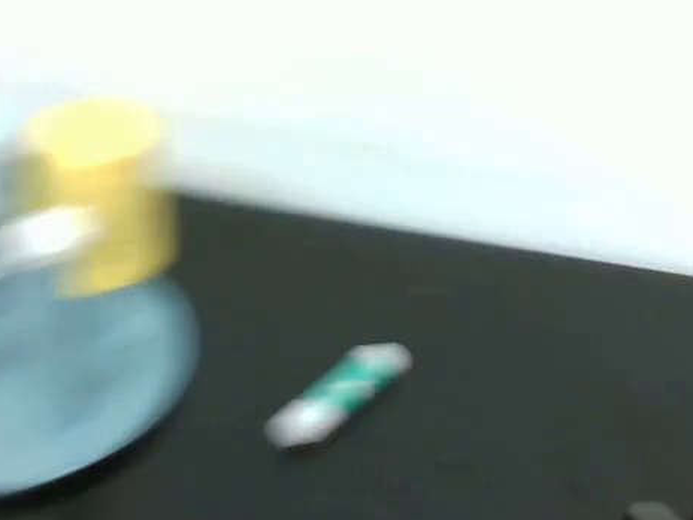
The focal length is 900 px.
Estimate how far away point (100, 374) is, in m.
0.528
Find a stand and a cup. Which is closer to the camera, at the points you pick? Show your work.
Stand: pixel (15, 399), depth ≈ 50.9 cm
Cup: pixel (102, 197), depth ≈ 46.2 cm
Comparison: 46.2 < 50.9
Answer: cup
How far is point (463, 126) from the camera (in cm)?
60.8
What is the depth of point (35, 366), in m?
0.526
